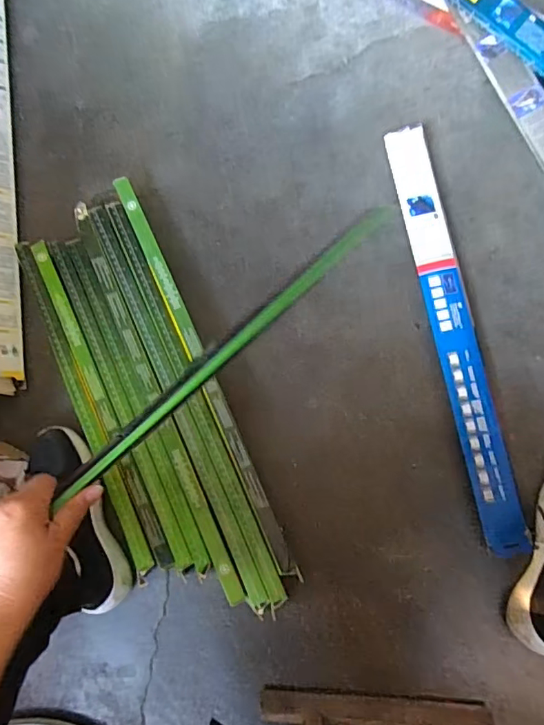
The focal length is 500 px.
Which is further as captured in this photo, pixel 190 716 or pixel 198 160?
pixel 198 160

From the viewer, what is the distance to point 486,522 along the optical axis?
0.625 m

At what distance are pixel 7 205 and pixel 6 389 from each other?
10.49 inches

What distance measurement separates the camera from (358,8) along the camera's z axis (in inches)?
31.12

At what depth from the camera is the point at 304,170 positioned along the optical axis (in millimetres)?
747

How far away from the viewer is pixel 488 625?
61.8cm

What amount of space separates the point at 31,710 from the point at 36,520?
455 mm

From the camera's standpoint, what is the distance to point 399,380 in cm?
66.8

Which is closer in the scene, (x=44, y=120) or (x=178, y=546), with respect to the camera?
(x=178, y=546)

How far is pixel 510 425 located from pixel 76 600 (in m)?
0.572

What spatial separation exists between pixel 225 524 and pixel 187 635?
0.558ft

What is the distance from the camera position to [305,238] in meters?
0.725

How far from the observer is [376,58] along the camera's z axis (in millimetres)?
779

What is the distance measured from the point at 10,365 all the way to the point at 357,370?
471 mm

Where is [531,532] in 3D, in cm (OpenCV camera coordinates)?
(32.0, 21.2, 62.7)

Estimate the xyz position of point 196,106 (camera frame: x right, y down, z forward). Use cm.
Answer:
(-11.2, -37.2, 76.5)

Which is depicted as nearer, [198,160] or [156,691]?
[156,691]

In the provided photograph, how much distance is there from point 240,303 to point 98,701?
0.559 metres

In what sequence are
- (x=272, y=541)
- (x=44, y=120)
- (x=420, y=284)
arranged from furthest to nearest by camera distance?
(x=44, y=120)
(x=420, y=284)
(x=272, y=541)

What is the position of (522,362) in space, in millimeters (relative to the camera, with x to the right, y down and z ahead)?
(324, 2, 677)

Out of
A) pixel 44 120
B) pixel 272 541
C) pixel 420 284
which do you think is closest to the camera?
pixel 272 541

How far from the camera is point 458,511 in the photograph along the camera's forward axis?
635 millimetres

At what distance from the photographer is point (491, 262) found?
71.0 cm
